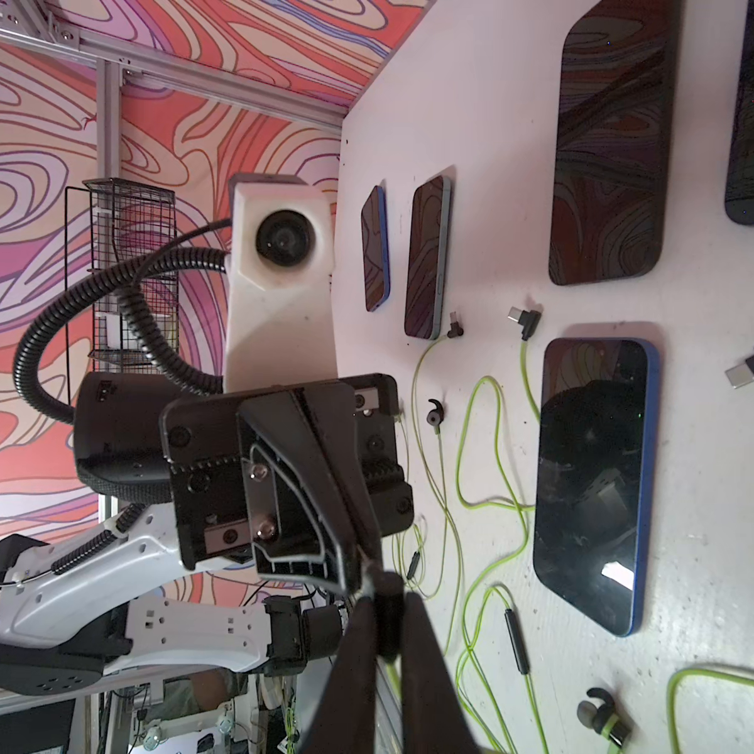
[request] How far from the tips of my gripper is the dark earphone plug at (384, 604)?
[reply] Roughly 1.2 cm
